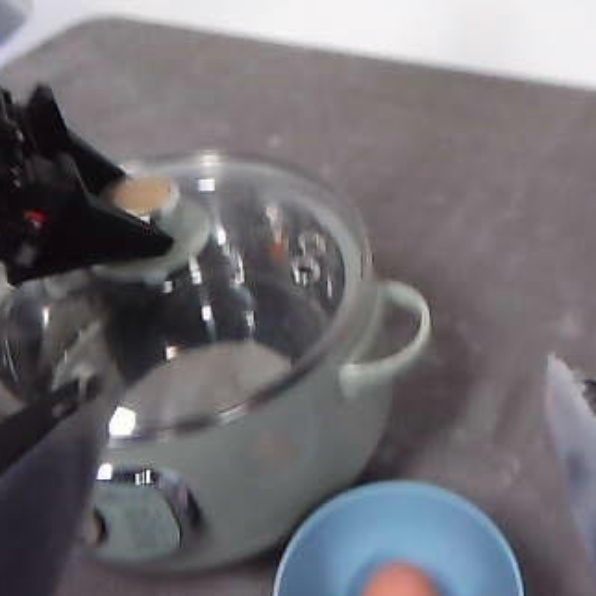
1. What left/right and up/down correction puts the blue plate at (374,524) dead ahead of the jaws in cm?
Right: 2.3 centimetres; down: 23.7 centimetres
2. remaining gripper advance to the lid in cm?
39.1 centimetres
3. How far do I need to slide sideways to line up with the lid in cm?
Left: 8.9 centimetres
